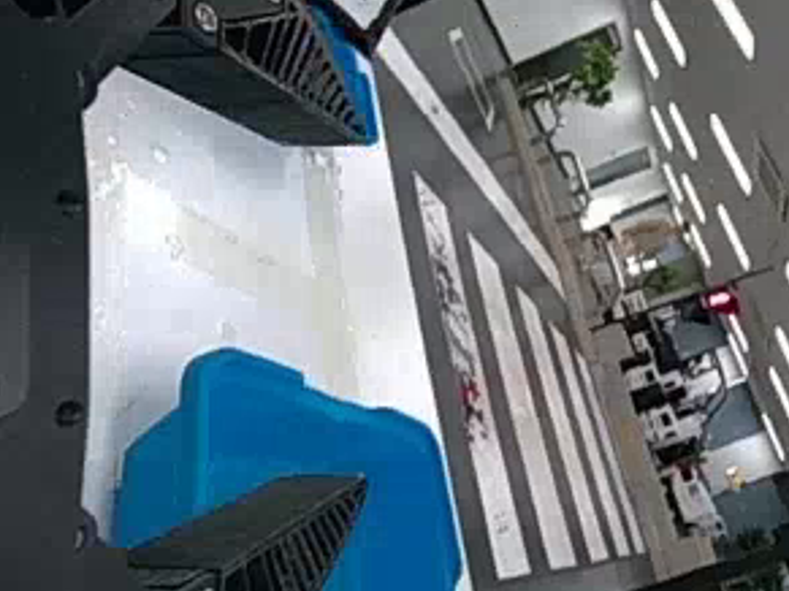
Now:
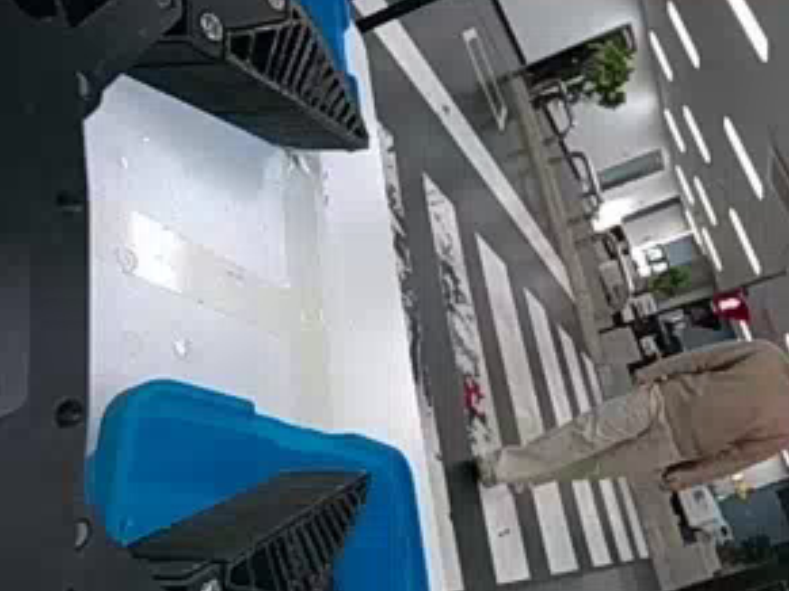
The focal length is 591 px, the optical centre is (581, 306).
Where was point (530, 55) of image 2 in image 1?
[515, 55]
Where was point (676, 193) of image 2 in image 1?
[664, 191]
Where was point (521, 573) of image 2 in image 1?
[522, 569]
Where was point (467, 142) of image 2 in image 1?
[457, 143]
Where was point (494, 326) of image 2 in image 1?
[489, 326]
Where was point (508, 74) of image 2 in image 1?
[495, 74]
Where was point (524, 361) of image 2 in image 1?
[518, 360]
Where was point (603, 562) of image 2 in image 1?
[600, 557]
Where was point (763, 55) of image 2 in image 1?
[748, 53]
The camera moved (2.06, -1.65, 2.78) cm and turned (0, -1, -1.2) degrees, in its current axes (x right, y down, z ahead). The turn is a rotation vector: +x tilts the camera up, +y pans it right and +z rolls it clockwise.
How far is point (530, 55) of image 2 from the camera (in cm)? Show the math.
Match in image 1: (515, 55)
Lens distortion: small
With the camera's turn undone = (515, 55) rotated by (0, 1, 1.2) degrees = (531, 54)
Parallax in x = 531 - 530 = 1 px, too small to triangulate
Estimated depth ≈ 628.2 cm
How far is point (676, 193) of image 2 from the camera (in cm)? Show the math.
Match in image 1: (664, 191)
Lens distortion: small
With the camera's turn undone = (664, 191) rotated by (0, 1, 1.2) degrees = (677, 193)
Parallax in x = 677 - 676 = 1 px, too small to triangulate
Estimated depth ≈ 666.7 cm
